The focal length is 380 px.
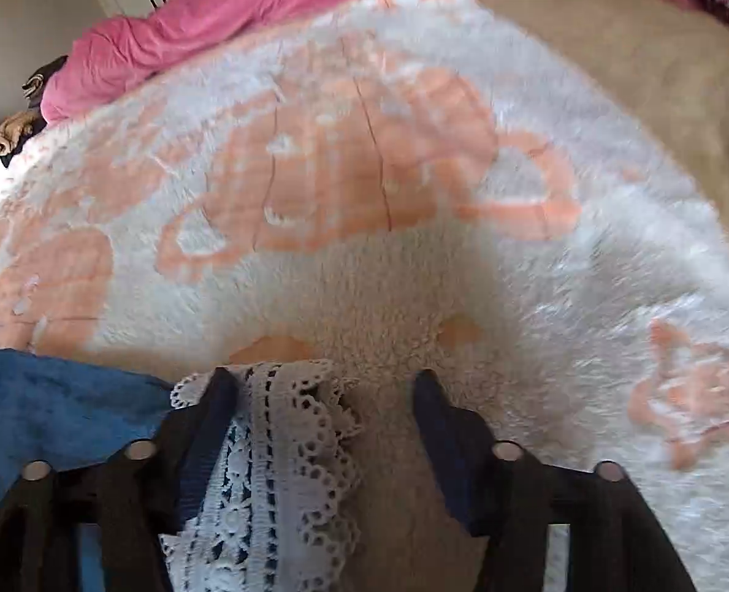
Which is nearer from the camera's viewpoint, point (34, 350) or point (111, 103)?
point (34, 350)

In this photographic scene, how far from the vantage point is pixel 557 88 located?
203mm

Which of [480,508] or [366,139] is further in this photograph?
[366,139]

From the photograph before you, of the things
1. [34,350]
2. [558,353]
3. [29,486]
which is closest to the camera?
[29,486]

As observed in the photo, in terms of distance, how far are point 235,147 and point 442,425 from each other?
258 mm

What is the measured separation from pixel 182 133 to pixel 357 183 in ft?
0.758

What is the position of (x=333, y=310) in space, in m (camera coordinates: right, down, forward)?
(-0.013, 0.006, 0.155)

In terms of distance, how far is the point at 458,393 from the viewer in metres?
0.121

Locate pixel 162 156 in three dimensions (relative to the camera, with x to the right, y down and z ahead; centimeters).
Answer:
(-18.6, -13.1, 29.7)

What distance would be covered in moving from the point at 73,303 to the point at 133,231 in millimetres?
73

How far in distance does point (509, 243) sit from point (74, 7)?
3.507 meters

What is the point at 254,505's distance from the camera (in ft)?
0.310

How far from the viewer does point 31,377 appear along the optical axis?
0.165m

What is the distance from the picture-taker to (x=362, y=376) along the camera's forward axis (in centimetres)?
13.3

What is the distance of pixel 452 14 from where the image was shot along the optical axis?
1.097 ft

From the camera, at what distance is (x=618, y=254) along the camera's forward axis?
13.5 centimetres

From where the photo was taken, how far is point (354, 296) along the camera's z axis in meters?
0.156

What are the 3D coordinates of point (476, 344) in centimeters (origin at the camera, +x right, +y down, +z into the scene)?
(4.0, 1.7, 13.0)

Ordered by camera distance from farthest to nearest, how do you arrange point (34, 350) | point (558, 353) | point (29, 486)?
point (34, 350) → point (558, 353) → point (29, 486)

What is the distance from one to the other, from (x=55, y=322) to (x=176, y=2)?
72.1 centimetres

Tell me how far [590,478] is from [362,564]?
0.227ft

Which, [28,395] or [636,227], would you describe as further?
[28,395]

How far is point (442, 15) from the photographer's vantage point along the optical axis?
0.341m
